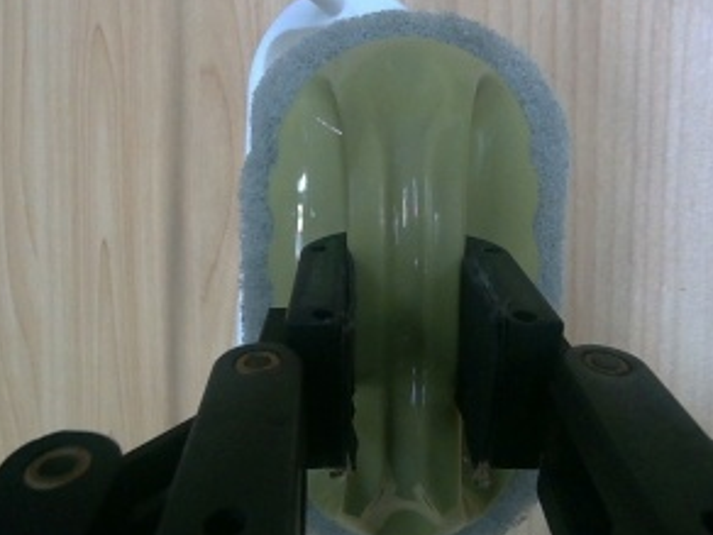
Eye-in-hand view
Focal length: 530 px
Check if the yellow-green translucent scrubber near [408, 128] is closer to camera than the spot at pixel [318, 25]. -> yes
